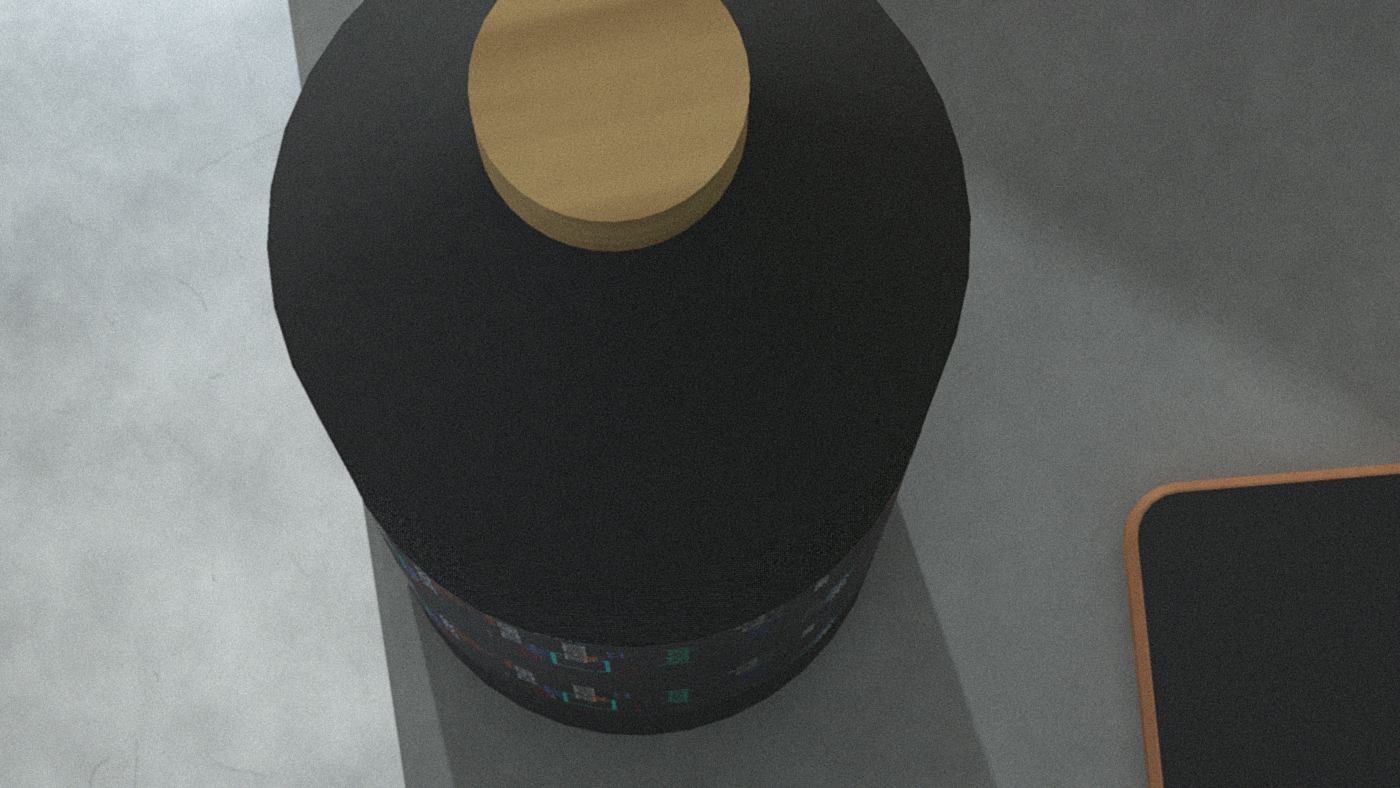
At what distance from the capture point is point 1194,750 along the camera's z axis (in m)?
0.734

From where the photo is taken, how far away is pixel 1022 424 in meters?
0.752

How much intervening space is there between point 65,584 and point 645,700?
0.857 meters

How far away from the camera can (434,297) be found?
19.04 inches

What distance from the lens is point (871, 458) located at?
1.684ft

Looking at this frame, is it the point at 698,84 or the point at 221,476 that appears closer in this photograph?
the point at 698,84

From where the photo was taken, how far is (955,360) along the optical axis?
75.4 centimetres

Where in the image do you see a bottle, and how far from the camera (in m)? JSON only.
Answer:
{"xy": [623, 326], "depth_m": 0.473}

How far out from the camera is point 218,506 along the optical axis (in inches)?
59.27

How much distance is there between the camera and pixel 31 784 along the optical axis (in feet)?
4.885

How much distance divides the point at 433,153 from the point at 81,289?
1060 mm

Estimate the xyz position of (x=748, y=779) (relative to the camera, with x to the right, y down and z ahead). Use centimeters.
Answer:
(0.9, 6.9, 74.1)

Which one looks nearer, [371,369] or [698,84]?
[698,84]

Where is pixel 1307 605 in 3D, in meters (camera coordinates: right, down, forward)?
(0.108, 0.038, 0.739)

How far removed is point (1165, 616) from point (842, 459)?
24.0 centimetres

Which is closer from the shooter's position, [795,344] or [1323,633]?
[795,344]

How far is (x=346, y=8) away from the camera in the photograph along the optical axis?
76.4cm

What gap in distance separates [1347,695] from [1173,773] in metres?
0.034
